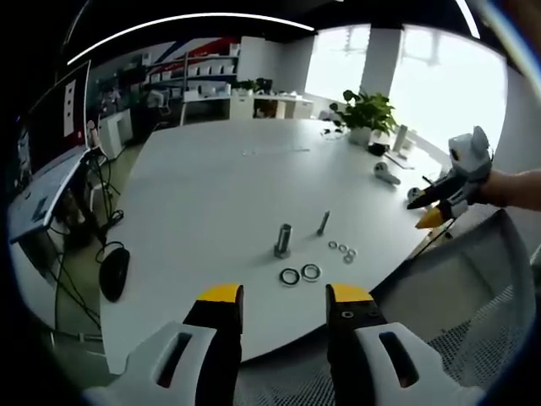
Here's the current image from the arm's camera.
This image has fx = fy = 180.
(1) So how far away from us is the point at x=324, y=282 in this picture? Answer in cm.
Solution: About 28.0 cm.
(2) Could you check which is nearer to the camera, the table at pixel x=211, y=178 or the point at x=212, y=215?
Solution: The point at x=212, y=215.
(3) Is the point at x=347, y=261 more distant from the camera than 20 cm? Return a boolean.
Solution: True
